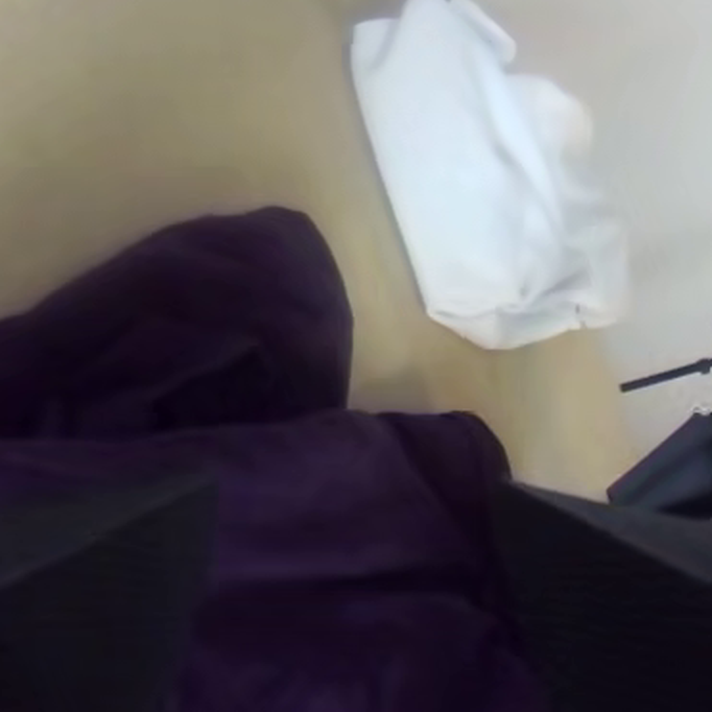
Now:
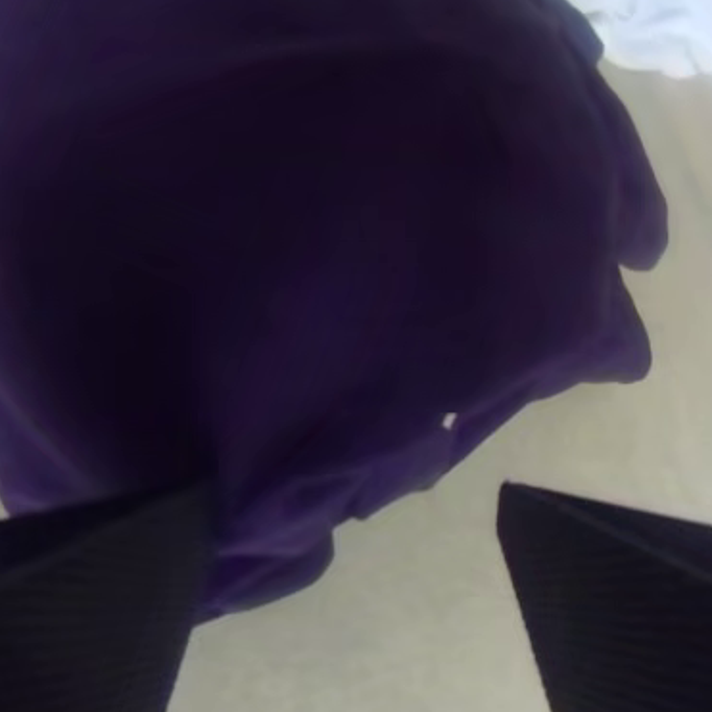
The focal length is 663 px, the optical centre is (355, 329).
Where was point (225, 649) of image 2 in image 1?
out of view
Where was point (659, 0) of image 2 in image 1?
[560, 269]
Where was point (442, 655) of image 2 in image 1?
out of view
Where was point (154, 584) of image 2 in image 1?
on the gripper
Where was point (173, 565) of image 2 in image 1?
on the gripper
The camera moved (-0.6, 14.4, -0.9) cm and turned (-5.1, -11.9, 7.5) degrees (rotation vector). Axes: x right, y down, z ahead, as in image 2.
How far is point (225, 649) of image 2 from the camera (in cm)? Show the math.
Match in image 1: out of view, so can't triangulate
Depth: about 14.3 cm
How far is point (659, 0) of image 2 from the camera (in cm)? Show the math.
Match in image 1: (560, 269)
Lens distortion: too large to triangulate
Depth: about 42.2 cm
